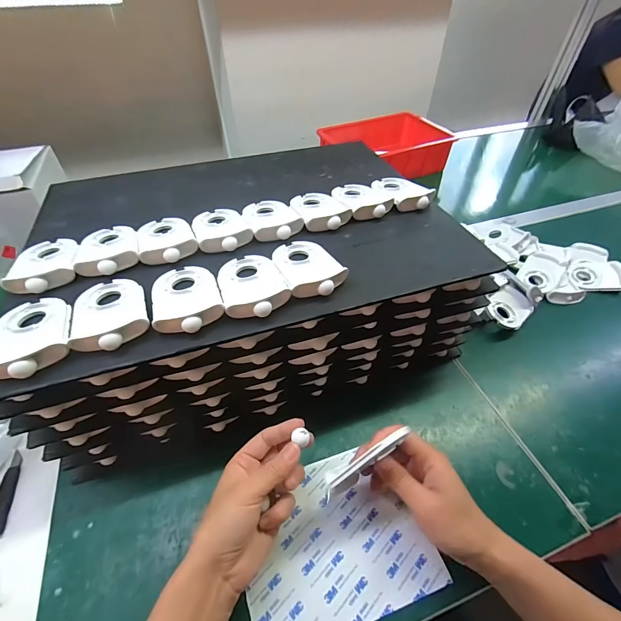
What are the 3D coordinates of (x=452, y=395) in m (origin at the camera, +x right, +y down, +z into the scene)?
(0.183, 0.110, 0.429)

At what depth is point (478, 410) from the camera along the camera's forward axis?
0.411 metres

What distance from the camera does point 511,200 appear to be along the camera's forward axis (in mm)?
1308

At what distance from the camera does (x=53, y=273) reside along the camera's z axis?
1.025 ft

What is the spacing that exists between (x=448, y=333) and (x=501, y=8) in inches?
50.37

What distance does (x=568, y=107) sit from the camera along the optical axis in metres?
0.985

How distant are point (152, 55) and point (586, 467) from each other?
61.38 inches

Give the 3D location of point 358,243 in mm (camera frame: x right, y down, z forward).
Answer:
(53, -75, 372)

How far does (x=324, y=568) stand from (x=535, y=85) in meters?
1.412

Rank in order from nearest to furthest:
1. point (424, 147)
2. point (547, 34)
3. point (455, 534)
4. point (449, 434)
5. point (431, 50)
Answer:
point (455, 534)
point (449, 434)
point (424, 147)
point (547, 34)
point (431, 50)

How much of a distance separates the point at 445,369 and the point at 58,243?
0.489 meters

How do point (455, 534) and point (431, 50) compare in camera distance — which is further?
point (431, 50)

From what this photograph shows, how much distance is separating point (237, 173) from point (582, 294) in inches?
22.47

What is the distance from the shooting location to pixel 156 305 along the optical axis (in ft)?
0.948

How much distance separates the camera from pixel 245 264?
1.099 ft

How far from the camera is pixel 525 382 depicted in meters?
0.441

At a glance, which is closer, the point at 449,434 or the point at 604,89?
the point at 449,434

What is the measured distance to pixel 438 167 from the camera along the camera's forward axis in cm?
82.3

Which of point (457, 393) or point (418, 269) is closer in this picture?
point (418, 269)

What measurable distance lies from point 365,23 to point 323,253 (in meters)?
1.166

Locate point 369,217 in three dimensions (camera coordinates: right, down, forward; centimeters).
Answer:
(7.1, -11.1, 39.9)

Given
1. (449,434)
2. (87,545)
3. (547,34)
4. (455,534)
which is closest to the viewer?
(455,534)

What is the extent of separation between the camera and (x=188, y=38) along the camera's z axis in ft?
3.853
